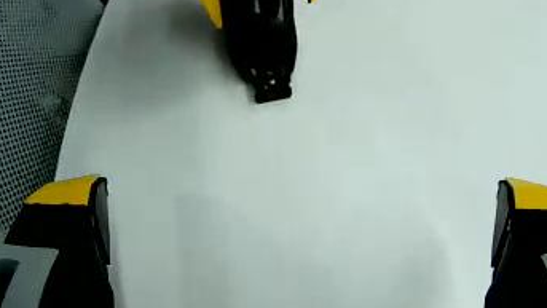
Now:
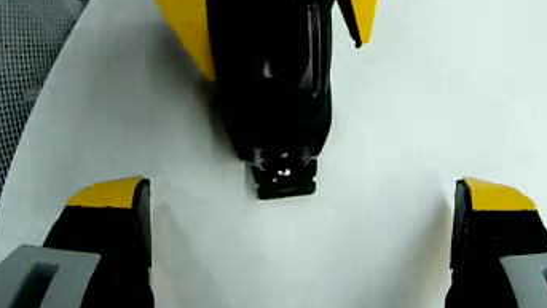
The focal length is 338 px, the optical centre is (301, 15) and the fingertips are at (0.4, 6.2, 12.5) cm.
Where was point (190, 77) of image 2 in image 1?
[202, 34]
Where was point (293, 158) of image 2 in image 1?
[275, 74]
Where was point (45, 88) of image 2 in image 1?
[85, 60]
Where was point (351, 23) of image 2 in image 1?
out of view
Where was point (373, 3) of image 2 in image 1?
out of view
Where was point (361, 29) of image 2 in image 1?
out of view
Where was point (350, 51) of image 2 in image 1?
[305, 5]
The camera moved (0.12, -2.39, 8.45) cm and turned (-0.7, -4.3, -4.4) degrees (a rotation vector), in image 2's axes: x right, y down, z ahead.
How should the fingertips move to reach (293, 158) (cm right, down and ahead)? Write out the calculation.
In image 1: (275, 74)
Lens distortion: too large to triangulate
Depth by eye ≈ 12.5 cm
Right of the camera ≈ -0.3 cm
Down from the camera ≈ 5.6 cm
From the fingertips = (right, down, depth) - fingertips = (-0.3, 5.6, 12.5) - (0.4, 6.2, 12.5) = (-0.7, -0.6, 0.0) cm
Is that point where the fingertips would close? yes
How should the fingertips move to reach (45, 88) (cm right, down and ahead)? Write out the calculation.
In image 1: (85, 60)
Lens distortion: too large to triangulate
Depth by eye ≈ 16.5 cm
Right of the camera ≈ -16.1 cm
Down from the camera ≈ 4.6 cm
From the fingertips = (right, down, depth) - fingertips = (-16.1, 4.6, 16.5) - (0.4, 6.2, 12.5) = (-16.5, -1.6, 4.0) cm
Is that point where the fingertips would close? no
